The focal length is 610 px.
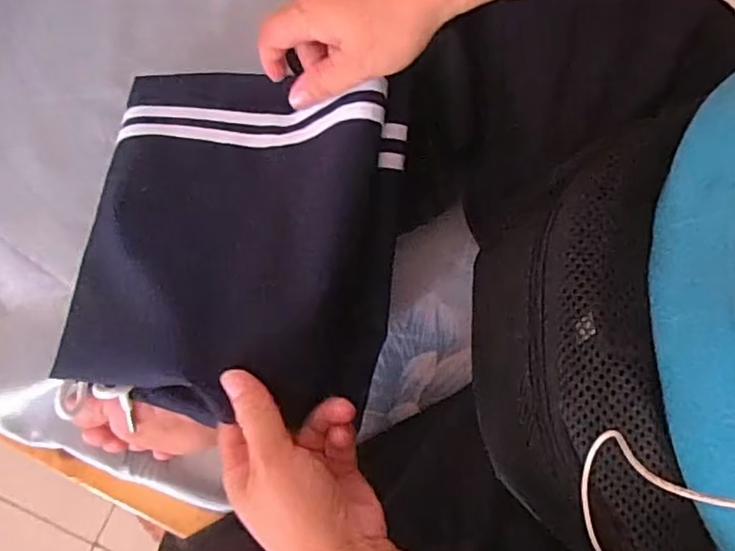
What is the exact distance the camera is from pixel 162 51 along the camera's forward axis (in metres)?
0.559

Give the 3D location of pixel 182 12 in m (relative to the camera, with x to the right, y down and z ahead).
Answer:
(-0.172, -0.245, 0.567)

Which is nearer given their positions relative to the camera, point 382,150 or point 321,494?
point 321,494

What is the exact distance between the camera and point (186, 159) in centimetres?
45.1

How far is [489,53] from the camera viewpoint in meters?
0.389

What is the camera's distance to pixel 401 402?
489 millimetres

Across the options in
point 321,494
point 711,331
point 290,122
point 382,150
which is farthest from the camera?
point 290,122

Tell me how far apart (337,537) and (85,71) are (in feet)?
1.536

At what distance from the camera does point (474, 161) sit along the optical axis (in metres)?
0.434

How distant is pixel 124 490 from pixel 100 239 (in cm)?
20.0

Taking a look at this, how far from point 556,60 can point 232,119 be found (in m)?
0.232

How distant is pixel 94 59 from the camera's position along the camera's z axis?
1.807ft

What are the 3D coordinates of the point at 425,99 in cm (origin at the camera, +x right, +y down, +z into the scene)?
(3.8, -11.6, 40.2)

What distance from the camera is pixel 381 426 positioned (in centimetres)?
48.4

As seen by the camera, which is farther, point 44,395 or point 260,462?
point 44,395

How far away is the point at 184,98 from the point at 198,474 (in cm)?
29.3

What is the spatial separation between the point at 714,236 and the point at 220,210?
0.308 m

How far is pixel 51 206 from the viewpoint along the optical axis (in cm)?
52.4

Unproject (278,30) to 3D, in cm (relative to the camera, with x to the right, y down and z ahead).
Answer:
(-5.4, -14.9, 37.1)

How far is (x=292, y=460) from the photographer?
1.003ft

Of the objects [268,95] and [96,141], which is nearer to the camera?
[268,95]

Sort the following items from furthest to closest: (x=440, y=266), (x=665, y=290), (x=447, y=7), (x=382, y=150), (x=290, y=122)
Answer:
1. (x=440, y=266)
2. (x=290, y=122)
3. (x=382, y=150)
4. (x=447, y=7)
5. (x=665, y=290)
